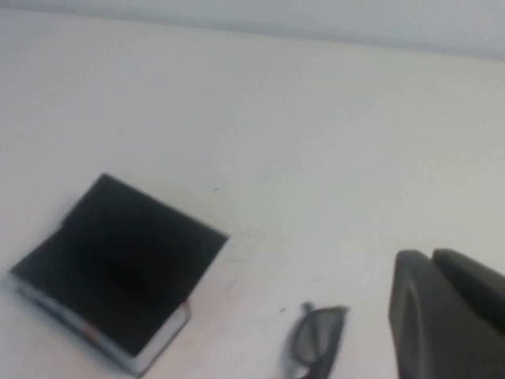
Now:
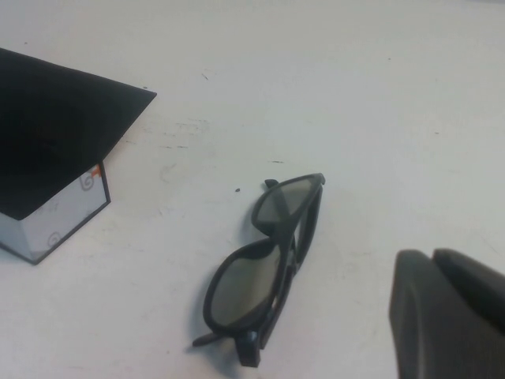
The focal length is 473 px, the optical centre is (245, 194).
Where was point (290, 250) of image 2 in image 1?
out of view
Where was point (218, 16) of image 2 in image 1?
[272, 97]
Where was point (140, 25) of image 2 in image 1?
[206, 110]
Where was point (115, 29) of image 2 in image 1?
[185, 115]
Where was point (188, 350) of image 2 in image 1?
out of view
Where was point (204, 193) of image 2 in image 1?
[258, 312]
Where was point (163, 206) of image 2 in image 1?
[227, 324]
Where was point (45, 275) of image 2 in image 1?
out of view
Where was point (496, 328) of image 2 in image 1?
on the gripper
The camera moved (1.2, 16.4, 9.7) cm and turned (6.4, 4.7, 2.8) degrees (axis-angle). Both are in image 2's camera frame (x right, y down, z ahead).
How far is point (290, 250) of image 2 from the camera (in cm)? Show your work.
Match in image 1: out of view, so can't triangulate
Estimated depth ≈ 27.1 cm
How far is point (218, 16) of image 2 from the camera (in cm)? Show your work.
Match in image 1: (272, 97)
Lens distortion: small
Corrected for the turn = (272, 97) rotated by (-6.4, -4.7, -2.8) degrees = (230, 151)
Shift in y = 151 − 16 = 135 px
Pixels from centre = 151 − 194 = -43 px
Depth = (focal length × move down − pixels from centre × move ahead) / shift = (473 × 16.4 − (-43) × 9.7) / 135 = (7757.2 − (-417.1)) / 135 = 8174.3 / 135 = 60.6 cm
